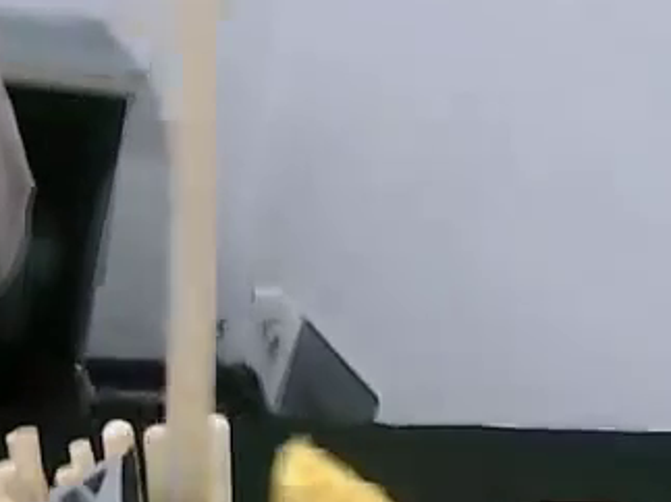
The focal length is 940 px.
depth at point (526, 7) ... 107.0cm.
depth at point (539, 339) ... 104.0cm.
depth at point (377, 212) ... 129.0cm.
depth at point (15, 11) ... 163.3cm.
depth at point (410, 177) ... 123.2cm.
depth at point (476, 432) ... 59.2cm.
